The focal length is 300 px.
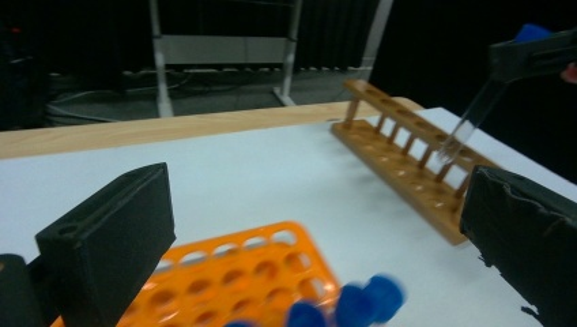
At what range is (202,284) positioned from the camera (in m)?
0.190

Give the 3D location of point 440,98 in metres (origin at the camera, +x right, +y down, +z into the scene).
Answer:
(0.618, -0.267, 1.201)

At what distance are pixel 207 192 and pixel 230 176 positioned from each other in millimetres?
38

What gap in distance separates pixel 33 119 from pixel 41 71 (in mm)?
429

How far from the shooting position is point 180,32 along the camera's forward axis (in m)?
1.789

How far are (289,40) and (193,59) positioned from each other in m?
0.563

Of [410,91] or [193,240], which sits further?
[410,91]

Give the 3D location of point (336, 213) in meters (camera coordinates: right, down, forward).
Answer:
(0.053, 0.054, 0.327)

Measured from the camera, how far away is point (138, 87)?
1.852 m

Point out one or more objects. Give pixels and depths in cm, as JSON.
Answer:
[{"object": "wooden rack", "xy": [408, 157], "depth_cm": 41.5}, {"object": "tube", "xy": [470, 119], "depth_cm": 23.2}]

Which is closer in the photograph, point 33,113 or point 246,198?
point 246,198

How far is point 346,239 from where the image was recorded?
11.79 inches

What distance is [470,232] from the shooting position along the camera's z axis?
0.277 feet

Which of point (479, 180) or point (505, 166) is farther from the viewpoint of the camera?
point (505, 166)

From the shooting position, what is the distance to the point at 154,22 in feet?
4.666

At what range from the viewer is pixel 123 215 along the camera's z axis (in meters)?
0.064

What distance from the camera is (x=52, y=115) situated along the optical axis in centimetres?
148.4

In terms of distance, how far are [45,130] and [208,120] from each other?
0.221 m
